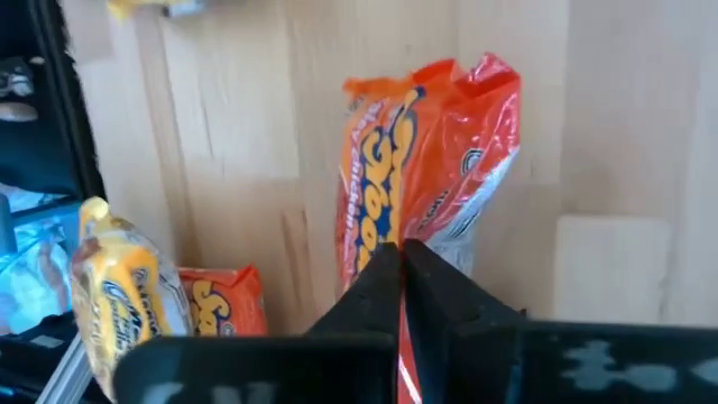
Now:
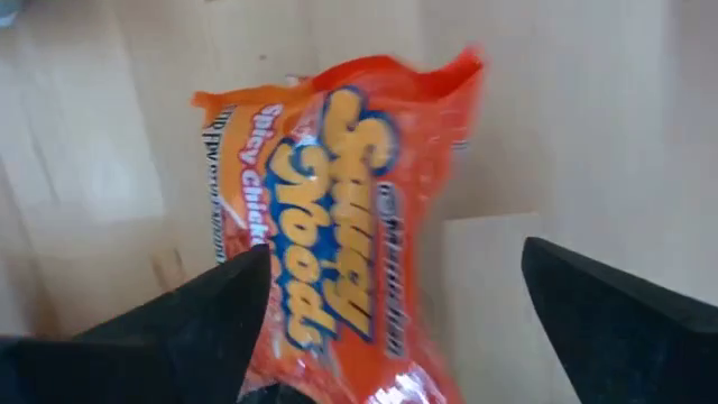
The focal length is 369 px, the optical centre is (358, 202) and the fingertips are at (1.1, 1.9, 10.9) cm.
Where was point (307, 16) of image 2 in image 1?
[455, 15]
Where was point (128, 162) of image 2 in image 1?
[275, 129]
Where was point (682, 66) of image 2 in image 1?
out of view
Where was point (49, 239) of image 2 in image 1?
[203, 185]
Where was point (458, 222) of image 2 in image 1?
[572, 219]
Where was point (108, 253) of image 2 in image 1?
[247, 203]
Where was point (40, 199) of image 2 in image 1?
[201, 151]
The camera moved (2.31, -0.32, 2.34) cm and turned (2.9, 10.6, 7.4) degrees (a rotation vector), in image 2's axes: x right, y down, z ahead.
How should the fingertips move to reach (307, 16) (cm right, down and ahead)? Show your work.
Same point in image 1: (455, 15)
Lens distortion: small
Corrected for the turn = (455, 15) rotated by (-2.9, -10.6, -7.4) degrees = (361, 36)
Shift in x = 361 − 307 = 54 px
Pixels from centre = 361 − 358 = 3 px
Depth = (focal length × move right − pixels from centre × move ahead) ÷ shift = (369 × 2.31 − 3 × 2.34) ÷ 54 = (852.39 − 7.02) ÷ 54 = 845.37 ÷ 54 = 15.7 cm
Right of the camera = (x − centre x) × depth ÷ focal length = (307 − 358) × 15.7 ÷ 369 = -2.2 cm
Down from the camera = (y − centre y) × depth ÷ focal length = (16 − 202) × 15.7 ÷ 369 = -7.9 cm
Offset = (right, down, depth) − fingertips = (-2.2, -7.9, 15.7) − (1.1, 1.9, 10.9) = (-3.3, -9.8, 4.8) cm
Between the fingers? no
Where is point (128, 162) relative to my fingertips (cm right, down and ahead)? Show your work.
Same point in image 1: (275, 129)
Lens distortion: small
Corrected for the turn = (275, 129) rotated by (-2.9, -10.6, -7.4) degrees = (192, 161)
Shift in x = 192 − 128 = 64 px
Pixels from centre = 192 − 358 = -166 px
Depth = (focal length × move right − pixels from centre × move ahead) ÷ shift = (369 × 2.31 − (-166) × 2.34) ÷ 64 = (852.39 − (-388.44)) ÷ 64 = 1240.83 ÷ 64 = 19.4 cm
Right of the camera = (x − centre x) × depth ÷ focal length = (128 − 358) × 19.4 ÷ 369 = -12.1 cm
Down from the camera = (y − centre y) × depth ÷ focal length = (162 − 202) × 19.4 ÷ 369 = -2.1 cm
Offset = (right, down, depth) − fingertips = (-12.1, -2.1, 19.4) − (1.1, 1.9, 10.9) = (-13.2, -4.0, 8.5) cm
Between the fingers? no
